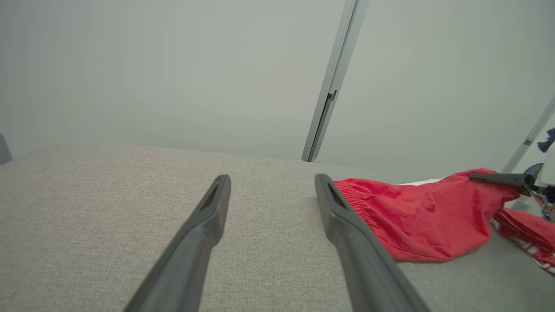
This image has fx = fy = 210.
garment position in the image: (416, 216)
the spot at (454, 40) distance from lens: 68.3 cm
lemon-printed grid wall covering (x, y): not in view
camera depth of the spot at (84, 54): 52.6 cm
